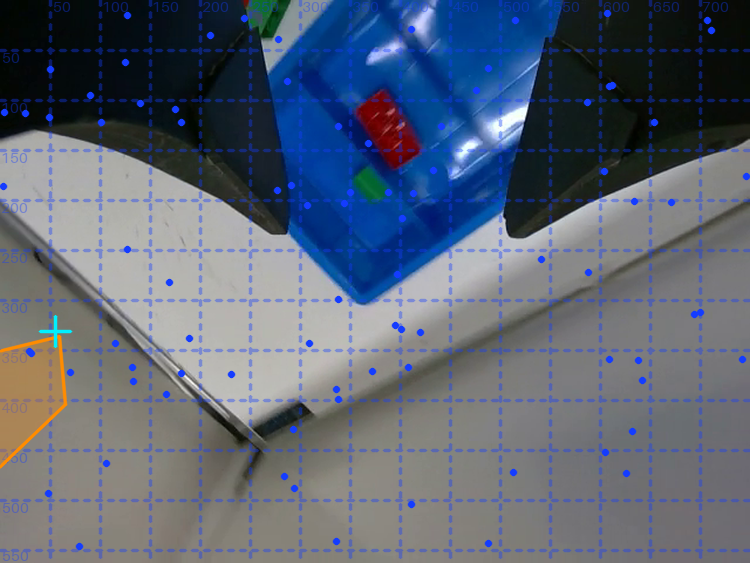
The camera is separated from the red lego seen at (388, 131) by 41.0 centimeters.
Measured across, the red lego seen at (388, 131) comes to 3.6 centimeters.
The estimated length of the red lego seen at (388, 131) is 6.4 centimeters.
